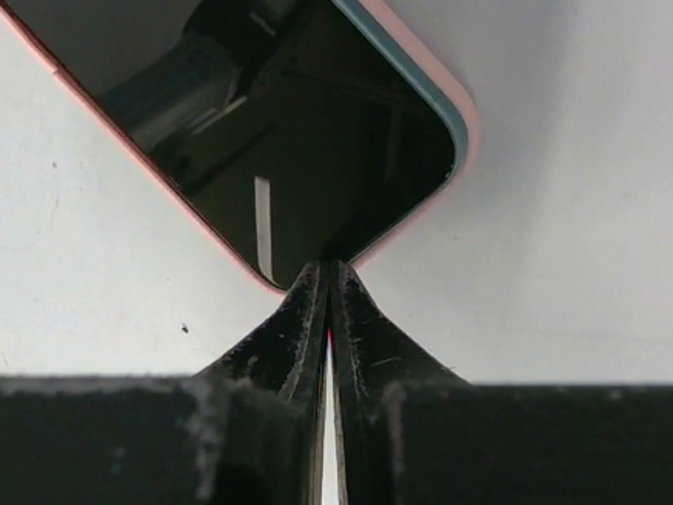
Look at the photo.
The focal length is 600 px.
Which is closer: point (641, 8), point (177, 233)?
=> point (641, 8)
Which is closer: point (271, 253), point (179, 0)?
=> point (179, 0)
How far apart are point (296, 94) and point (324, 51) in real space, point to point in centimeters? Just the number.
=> 1.2
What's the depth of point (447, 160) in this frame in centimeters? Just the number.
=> 13.2
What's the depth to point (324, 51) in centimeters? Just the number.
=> 13.1
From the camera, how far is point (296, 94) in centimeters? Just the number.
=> 13.8
